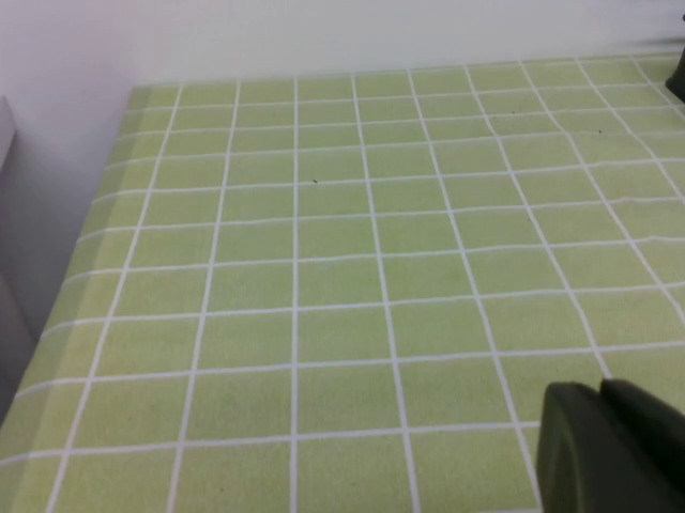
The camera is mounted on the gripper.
The green tiled table at 322,267 has a depth from the camera of fourteen inches.
Between the point at 130,201 and the point at 498,277, the lens is nearest to the point at 498,277.
The distance from the camera to the point at 271,40 is nineteen inches.
Of the point at 323,99 and the point at 318,280, the one in front from the camera's view is the point at 318,280.
From the lens, the point at 505,421 is about eleven inches away.
